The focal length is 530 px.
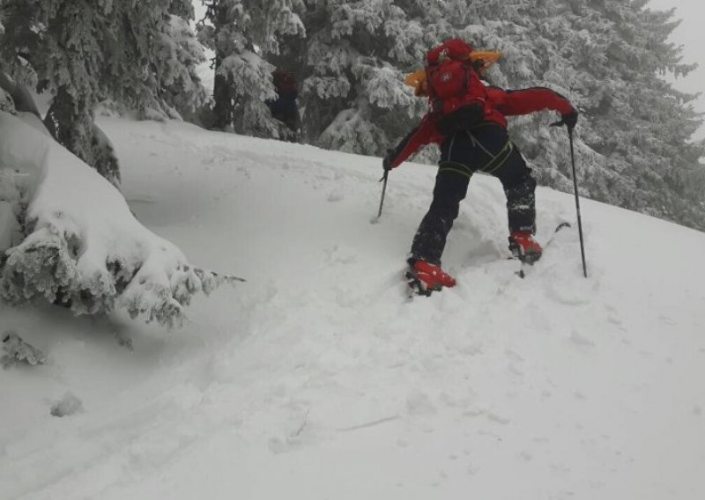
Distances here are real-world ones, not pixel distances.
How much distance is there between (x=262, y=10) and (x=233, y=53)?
6116mm

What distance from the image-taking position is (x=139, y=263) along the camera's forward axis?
11.7ft

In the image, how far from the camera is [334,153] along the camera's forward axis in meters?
9.05

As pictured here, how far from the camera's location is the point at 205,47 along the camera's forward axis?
11328mm

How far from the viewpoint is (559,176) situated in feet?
51.9

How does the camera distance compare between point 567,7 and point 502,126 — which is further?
point 567,7

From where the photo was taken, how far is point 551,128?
15.5 meters

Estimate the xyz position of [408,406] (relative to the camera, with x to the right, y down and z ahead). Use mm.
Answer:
(333, 932, 3184)

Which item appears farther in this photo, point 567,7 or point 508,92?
point 567,7

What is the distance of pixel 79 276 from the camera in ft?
10.6

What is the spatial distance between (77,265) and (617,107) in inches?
806

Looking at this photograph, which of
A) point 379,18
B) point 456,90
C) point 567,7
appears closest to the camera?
point 456,90

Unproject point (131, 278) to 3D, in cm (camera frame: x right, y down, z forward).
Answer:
(-146, 19, 353)

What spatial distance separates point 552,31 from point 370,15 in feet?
31.9

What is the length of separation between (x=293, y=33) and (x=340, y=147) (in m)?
5.58

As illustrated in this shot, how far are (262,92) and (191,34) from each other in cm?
331

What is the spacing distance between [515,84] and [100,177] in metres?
13.8

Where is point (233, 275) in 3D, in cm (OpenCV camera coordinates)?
(-108, 23, 482)

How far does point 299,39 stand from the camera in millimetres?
13445

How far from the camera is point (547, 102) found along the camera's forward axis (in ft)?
16.2

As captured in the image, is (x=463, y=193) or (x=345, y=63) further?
(x=345, y=63)

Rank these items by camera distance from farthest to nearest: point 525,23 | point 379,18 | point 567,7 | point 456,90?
1. point 567,7
2. point 525,23
3. point 379,18
4. point 456,90

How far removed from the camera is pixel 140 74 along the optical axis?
15.9 feet
